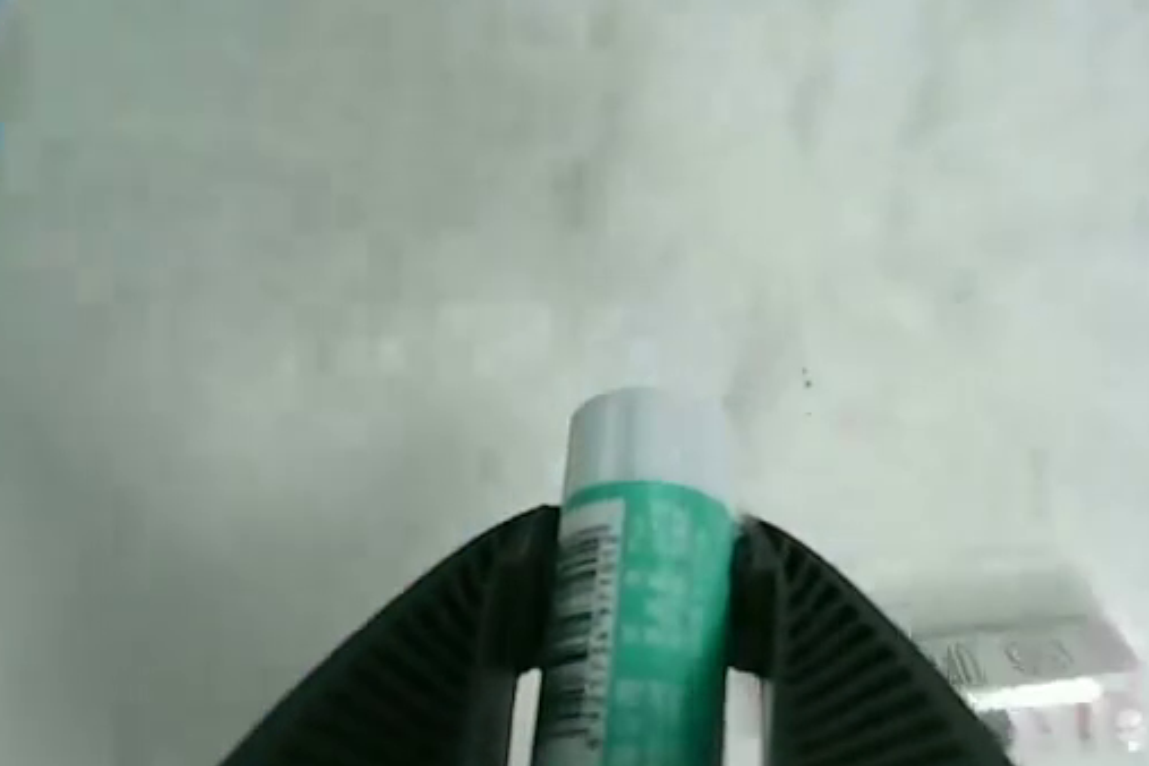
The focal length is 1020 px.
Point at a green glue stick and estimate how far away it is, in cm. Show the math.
Position in the image: (635, 705)
Endpoints: (542, 669), (725, 680)
Apparent size = √((725 − 542)² + (680 − 669)²) = 183 px
Actual size ≈ 2.0 cm
Distance = focal length × actual size / apparent size = 1020 × 2.0 / 183 = 11.1 cm
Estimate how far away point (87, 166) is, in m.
0.168
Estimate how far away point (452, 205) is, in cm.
16.6
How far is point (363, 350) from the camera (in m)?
0.172
